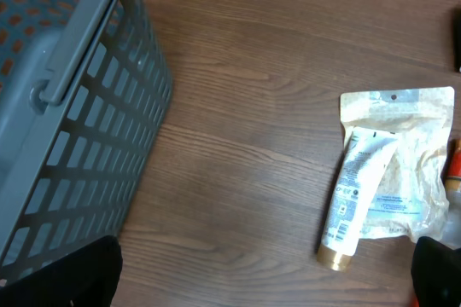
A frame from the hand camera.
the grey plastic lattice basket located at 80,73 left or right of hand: Left
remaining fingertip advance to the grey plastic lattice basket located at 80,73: 12.4cm
